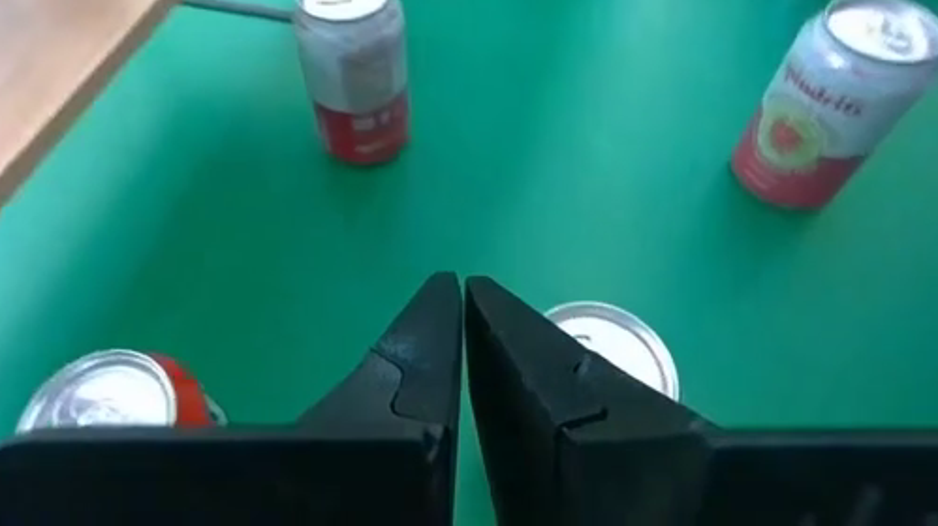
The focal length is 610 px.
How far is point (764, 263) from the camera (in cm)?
36.5
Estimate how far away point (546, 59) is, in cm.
48.3
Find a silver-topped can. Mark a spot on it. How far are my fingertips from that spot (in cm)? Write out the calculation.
Where the fingertips would meet: at (462, 300), depth ≈ 11.0 cm
Silver-topped can: at (608, 329), depth ≈ 21.8 cm
Forward = object depth - fingertip depth = 21.8 - 11.0 = 10.8 cm
Right of the fingertips ≈ 6.3 cm
Down from the fingertips ≈ 3.0 cm
Straight-line distance = sqrt(forward^2 + right^2 + down^2) = sqrt(10.8^2 + 6.3^2 + 3.0^2) = 12.9 cm
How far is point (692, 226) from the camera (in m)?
0.383
